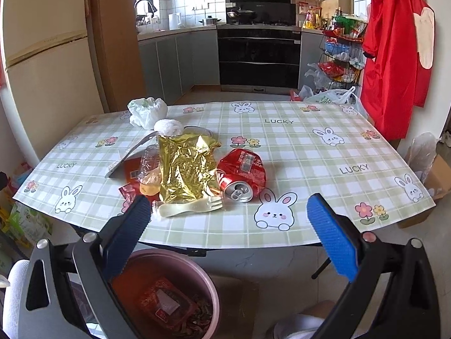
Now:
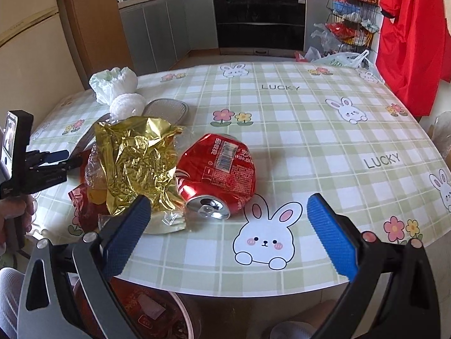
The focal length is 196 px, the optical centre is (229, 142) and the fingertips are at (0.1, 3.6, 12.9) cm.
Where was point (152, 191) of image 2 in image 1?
[197, 185]
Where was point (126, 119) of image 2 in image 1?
[180, 135]
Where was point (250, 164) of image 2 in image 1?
[262, 169]
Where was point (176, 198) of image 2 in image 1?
[215, 189]
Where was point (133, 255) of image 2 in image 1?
[183, 228]
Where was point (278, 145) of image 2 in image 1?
[279, 160]
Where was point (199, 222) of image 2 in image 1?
[229, 205]
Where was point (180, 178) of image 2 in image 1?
[220, 174]
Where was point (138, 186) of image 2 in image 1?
[187, 181]
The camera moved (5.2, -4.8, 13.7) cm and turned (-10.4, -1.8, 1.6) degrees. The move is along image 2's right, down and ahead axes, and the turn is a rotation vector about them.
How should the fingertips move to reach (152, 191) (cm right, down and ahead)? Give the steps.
In image 1: (197, 185)
Lens distortion: too large to triangulate
Estimated depth ≈ 23.5 cm
Right of the camera ≈ -10.1 cm
Down from the camera ≈ 6.4 cm
Offset = (right, down, depth) − fingertips = (-10.1, 6.4, 23.5) − (0.1, 3.6, 12.9) = (-10.2, 2.8, 10.6) cm
If I closed now, would that point be between the fingertips? no
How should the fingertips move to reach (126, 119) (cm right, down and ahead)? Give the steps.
In image 1: (180, 135)
Lens distortion: too large to triangulate
Estimated depth ≈ 21.3 cm
Right of the camera ≈ -12.5 cm
Down from the camera ≈ -2.8 cm
Offset = (right, down, depth) − fingertips = (-12.5, -2.8, 21.3) − (0.1, 3.6, 12.9) = (-12.6, -6.4, 8.4) cm
If I closed now, would that point be between the fingertips? no
